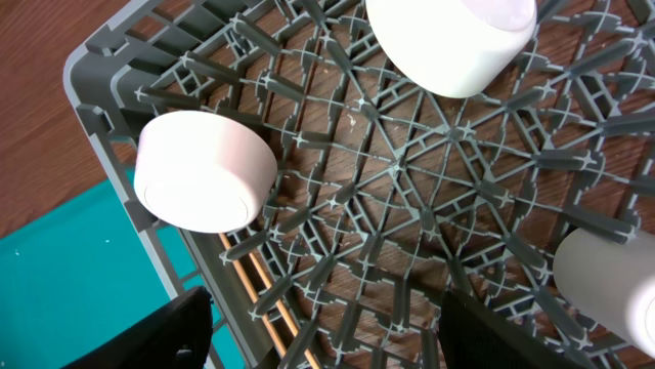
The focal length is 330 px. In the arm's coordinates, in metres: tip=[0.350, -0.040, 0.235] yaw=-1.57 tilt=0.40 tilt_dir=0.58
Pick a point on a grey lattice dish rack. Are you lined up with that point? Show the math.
Grey lattice dish rack: pixel (374, 209)
Spot straight below the gripper: (380, 197)
Gap right in the image ≈ -0.007 m
Gap up in the image ≈ -0.013 m
Image right, in the arm's axes = (cos(yaw), sin(yaw)) = (cos(-1.57), sin(-1.57)) = (0.001, -1.000)
Image up, in the arm's axes = (-sin(yaw), cos(yaw)) = (1.000, 0.001)
Move = gap right × image right + gap up × image up = -0.007 × (0.001, -1.000) + (-0.013) × (1.000, 0.001) = (-0.013, 0.007) m
New position = tip + move = (0.350, -0.040) + (-0.013, 0.007) = (0.337, -0.033) m
Distance to move = √((-0.013)² + 0.007²) = 0.015 m
Lined up (within 0.02 m)? 0.015 < 0.02, so yes
